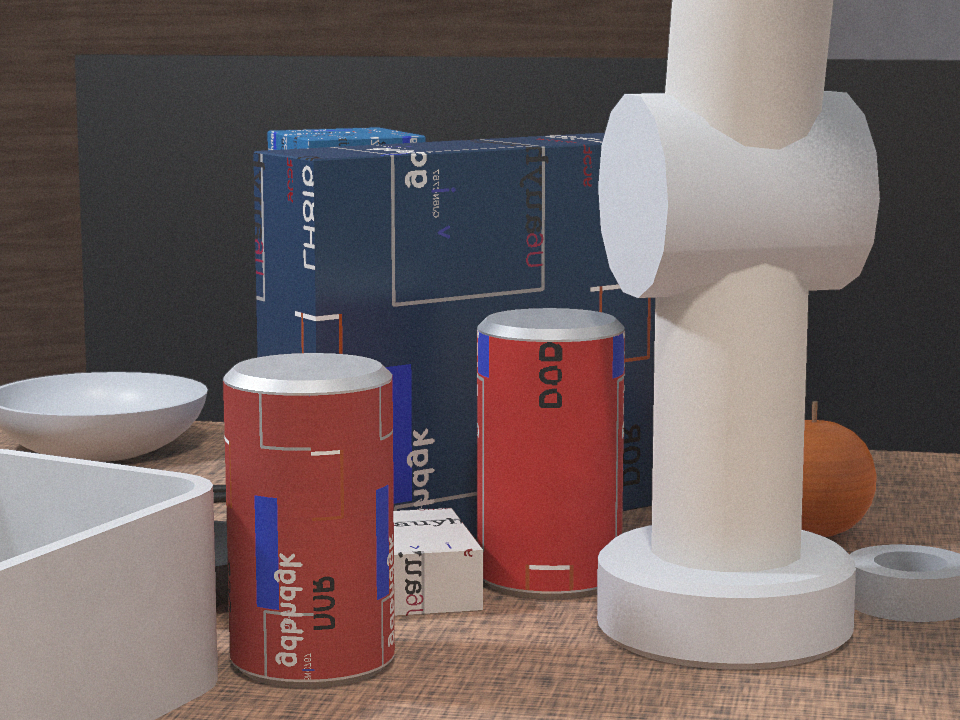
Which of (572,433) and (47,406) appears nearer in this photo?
(572,433)

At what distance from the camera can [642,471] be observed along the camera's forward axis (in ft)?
3.467

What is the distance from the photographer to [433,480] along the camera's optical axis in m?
0.982

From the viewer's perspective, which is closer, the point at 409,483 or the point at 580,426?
the point at 580,426

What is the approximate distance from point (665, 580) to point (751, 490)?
0.050 m

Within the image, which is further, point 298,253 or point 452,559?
point 298,253

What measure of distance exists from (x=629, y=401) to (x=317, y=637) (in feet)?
1.015

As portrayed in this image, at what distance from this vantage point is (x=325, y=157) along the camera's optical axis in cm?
92.7

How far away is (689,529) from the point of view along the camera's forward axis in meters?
0.825

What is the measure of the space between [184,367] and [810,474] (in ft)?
2.296

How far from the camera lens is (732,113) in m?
0.784

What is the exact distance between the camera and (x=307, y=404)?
0.765 m

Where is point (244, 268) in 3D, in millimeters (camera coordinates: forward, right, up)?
(1533, -178, 69)

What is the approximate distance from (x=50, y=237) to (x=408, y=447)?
3.094 m

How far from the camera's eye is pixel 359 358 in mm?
812

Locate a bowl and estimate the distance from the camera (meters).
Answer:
(99, 398), 1.240 meters

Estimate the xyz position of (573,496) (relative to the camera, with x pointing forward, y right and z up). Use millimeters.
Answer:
(892, 41, -60)

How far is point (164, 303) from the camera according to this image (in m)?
1.551
